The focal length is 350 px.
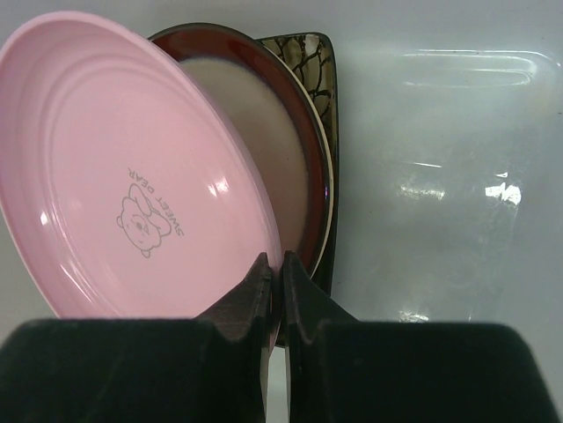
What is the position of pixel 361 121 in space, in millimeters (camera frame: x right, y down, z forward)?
(49, -57, 210)

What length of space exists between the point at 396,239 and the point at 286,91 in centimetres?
10.7

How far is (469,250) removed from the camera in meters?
0.190

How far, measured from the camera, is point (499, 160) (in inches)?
7.03

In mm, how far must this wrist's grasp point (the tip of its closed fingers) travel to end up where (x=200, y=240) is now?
46

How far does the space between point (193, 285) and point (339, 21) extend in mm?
176

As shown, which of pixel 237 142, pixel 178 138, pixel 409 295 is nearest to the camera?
pixel 237 142

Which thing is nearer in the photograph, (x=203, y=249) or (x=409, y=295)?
(x=203, y=249)

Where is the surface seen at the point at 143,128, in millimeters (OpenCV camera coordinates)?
(-66, -42, 166)

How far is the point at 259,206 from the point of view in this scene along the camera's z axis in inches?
4.74

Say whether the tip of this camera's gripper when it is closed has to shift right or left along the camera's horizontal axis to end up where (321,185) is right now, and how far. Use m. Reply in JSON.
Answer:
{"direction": "right", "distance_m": 0.022}

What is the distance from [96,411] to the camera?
29mm

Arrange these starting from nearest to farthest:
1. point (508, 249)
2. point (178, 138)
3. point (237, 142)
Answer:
point (237, 142)
point (178, 138)
point (508, 249)

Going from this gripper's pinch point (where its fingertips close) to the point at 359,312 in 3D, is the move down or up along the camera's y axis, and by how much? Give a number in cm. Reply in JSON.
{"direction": "down", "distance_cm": 4.3}

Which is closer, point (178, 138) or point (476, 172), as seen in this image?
point (178, 138)

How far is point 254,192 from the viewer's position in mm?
119

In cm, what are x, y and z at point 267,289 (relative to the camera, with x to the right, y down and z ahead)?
(-0.4, 2.2, 10.1)

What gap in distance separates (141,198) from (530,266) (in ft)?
0.674

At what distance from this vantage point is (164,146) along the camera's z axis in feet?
0.538

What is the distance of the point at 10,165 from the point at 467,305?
0.909 feet

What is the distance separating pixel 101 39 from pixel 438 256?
199mm

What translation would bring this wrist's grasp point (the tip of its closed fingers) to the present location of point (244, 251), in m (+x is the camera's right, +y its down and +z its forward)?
(-0.015, -0.003, 0.008)

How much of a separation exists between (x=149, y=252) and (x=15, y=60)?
11.0cm

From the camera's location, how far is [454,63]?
0.183 m

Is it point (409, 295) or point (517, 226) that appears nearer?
point (517, 226)

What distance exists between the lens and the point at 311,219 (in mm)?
184

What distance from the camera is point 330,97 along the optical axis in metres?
0.192
